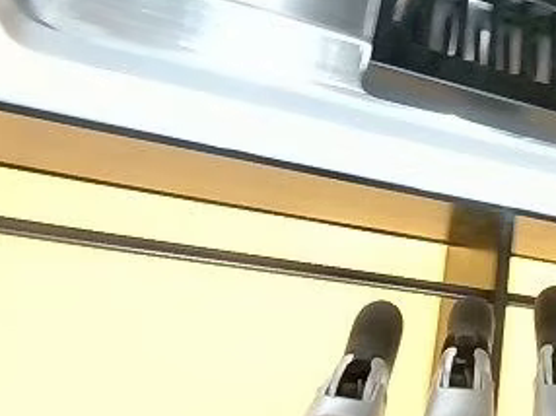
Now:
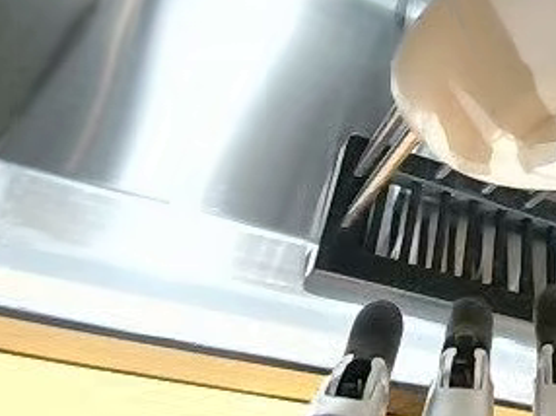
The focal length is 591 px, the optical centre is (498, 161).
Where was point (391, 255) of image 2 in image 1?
[447, 58]
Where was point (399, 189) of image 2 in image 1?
out of view
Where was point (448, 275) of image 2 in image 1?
[505, 80]
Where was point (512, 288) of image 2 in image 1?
out of view
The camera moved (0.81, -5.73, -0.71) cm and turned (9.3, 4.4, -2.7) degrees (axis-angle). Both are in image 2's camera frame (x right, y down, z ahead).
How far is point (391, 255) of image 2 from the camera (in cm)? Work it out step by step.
In image 1: (447, 58)
Lens distortion: small
Corrected for the turn = (447, 58) rotated by (-9.3, -4.4, 2.7) degrees = (405, 151)
Parallax in y = 151 − 255 = -104 px
Pixels from centre = 151 − 161 = -10 px
Depth = (focal length × move down − pixels from centre × move ahead) / parallax = (591 × (-5.73) − (-10) × (-0.71)) / (-104) = (-3386.43 − 7.1) / (-104) = -3393.53 / (-104) = 32.6 cm
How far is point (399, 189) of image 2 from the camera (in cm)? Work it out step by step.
In image 1: out of view, so can't triangulate
Depth ≈ 35.7 cm
